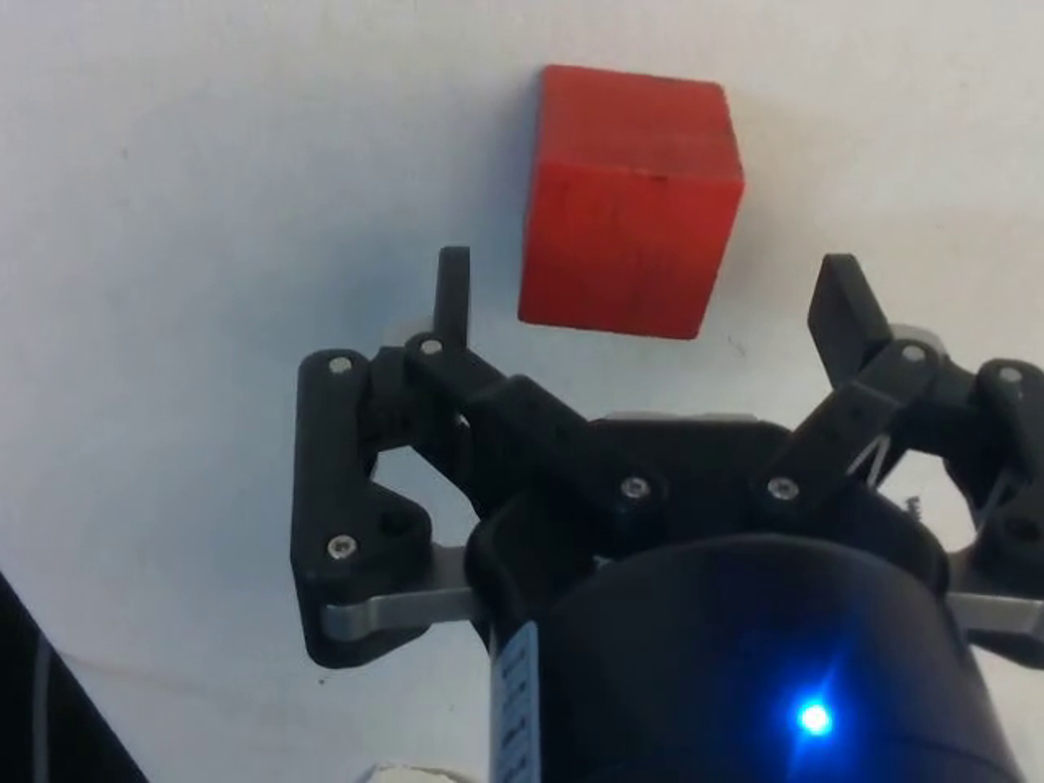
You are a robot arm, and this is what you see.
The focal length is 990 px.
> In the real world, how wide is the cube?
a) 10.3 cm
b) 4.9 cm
b
